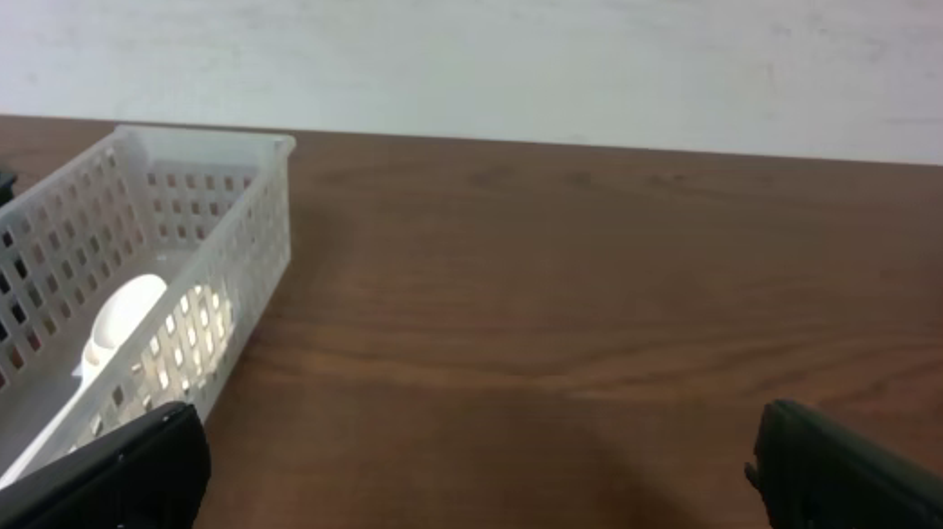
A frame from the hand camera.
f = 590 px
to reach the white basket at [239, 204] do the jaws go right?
no
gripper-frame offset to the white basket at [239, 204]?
left by 12.5 cm, then down by 4.4 cm, then forward by 21.9 cm
